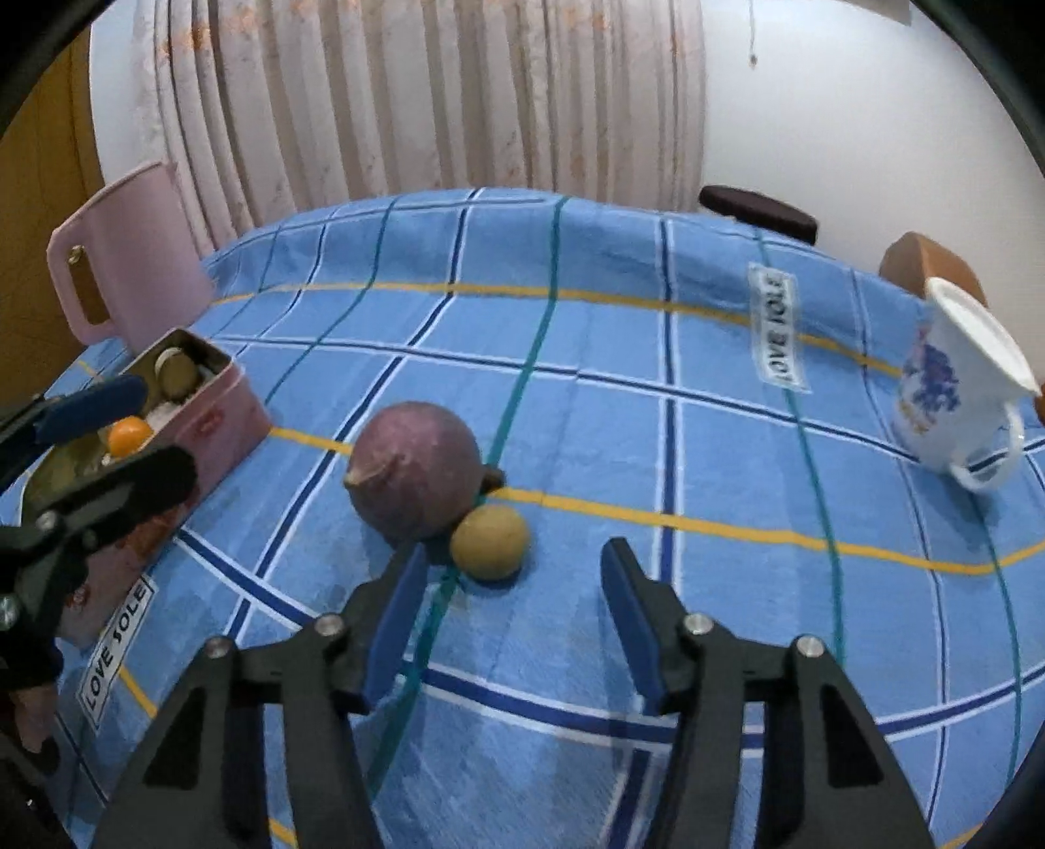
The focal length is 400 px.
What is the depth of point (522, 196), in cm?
26.9
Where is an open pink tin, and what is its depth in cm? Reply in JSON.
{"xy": [216, 418], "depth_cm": 16.4}
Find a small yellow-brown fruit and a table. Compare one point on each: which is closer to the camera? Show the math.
Small yellow-brown fruit: pixel (488, 543), depth ~ 12.6 cm
Table: pixel (654, 405), depth ~ 18.7 cm
Depths: 12.6 < 18.7
Answer: small yellow-brown fruit
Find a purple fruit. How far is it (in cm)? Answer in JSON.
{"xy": [412, 467], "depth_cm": 12.0}
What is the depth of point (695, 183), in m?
1.73
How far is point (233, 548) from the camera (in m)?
0.14
